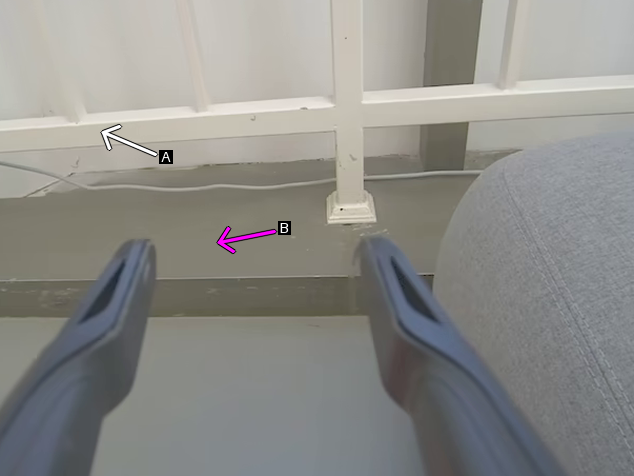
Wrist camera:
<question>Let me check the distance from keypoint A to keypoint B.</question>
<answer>about 23.2 centimeters</answer>
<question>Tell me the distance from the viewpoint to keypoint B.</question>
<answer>about 75.6 centimeters</answer>
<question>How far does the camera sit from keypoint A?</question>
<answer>about 69.8 centimeters</answer>
